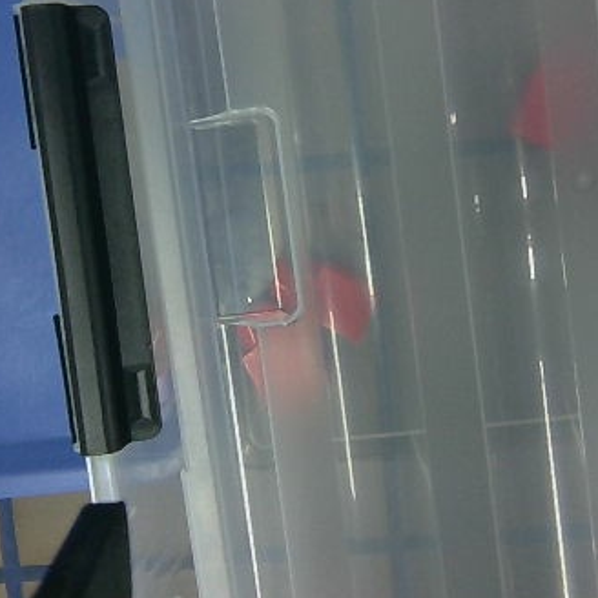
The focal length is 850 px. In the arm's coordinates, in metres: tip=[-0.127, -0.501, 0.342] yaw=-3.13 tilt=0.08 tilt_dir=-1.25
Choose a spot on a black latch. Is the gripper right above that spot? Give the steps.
Black latch: at (88, 230)
Where the gripper would land: (357, 290)
Error right in the image ≈ -0.104 m
Error up in the image ≈ 0.047 m
Image right, in the arm's axes = (cos(yaw), sin(yaw)) = (cos(-3.13), sin(-3.13)) = (-1.000, -0.012)
Image up, in the arm's axes = (-sin(yaw), cos(yaw)) = (0.012, -1.000)
Move = error right · image right + error up · image up = -0.104 · (-1.000, -0.012) + 0.047 · (0.012, -1.000) = (0.105, -0.046) m
New position = tip + move = (-0.127, -0.501) + (0.105, -0.046) = (-0.022, -0.547) m
Length of the move = √(0.105² + (-0.046)²) = 0.115 m
Lined up (within 0.02 m)? 0.115 ≥ 0.02, so no
